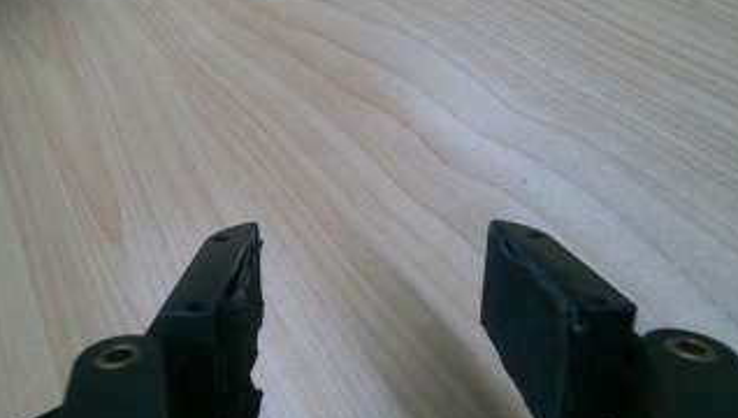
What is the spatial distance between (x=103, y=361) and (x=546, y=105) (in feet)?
0.48

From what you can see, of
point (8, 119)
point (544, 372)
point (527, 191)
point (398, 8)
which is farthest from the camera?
point (8, 119)

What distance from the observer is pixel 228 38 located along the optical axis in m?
0.22

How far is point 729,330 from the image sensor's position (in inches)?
4.85

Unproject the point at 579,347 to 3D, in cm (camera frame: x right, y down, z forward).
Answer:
(2.9, 1.9, 7.1)

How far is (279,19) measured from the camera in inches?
8.58

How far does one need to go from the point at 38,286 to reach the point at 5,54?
16.2 cm

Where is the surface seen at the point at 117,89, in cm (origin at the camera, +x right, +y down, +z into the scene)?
(-11.6, -5.5, 22.5)

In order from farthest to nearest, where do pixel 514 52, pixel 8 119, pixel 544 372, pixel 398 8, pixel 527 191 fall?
1. pixel 8 119
2. pixel 398 8
3. pixel 514 52
4. pixel 527 191
5. pixel 544 372

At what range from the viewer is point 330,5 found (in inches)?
8.40

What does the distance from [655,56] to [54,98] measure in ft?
0.83

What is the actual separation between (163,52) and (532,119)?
16.7cm

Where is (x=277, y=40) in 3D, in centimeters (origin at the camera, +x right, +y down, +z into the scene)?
(-3.9, -7.1, 21.2)

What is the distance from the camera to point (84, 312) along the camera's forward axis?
171 mm

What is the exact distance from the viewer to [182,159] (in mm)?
194

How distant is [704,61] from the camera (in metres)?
0.16

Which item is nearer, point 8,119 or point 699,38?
point 699,38

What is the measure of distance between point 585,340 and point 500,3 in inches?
5.95

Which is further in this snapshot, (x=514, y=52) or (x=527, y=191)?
(x=514, y=52)

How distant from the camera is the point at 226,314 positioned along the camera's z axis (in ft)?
0.24

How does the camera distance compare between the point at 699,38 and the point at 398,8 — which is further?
the point at 398,8

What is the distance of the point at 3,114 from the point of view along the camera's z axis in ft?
0.79

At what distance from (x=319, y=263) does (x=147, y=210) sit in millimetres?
76
